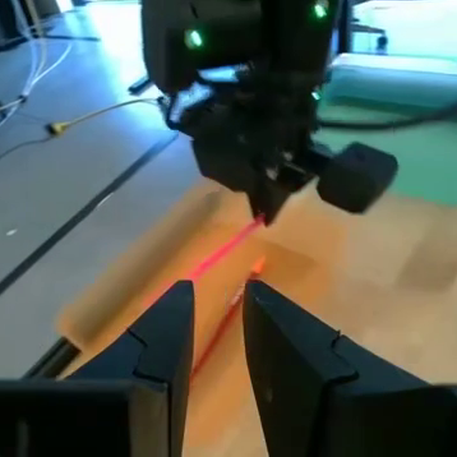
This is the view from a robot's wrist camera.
<question>Relative to my fingertips, how far to the side is the orange pencil at column 257, row 269? Use cm. Just the number. Use signs: + is right.</question>
<answer>7</answer>
<question>What is the depth gap between the gripper fingertips and the orange pencil at column 257, row 269, along the approach direction only? Use cm. Just the number.</question>
<answer>33</answer>
